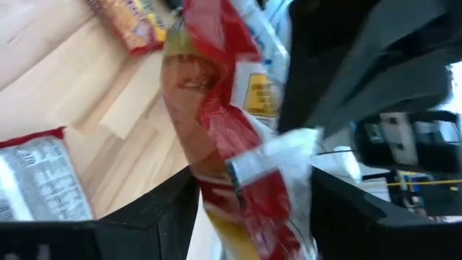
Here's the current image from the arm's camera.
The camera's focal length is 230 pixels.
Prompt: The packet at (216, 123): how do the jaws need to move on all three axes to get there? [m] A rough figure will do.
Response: left: 0.01, up: 0.03, back: 0.02

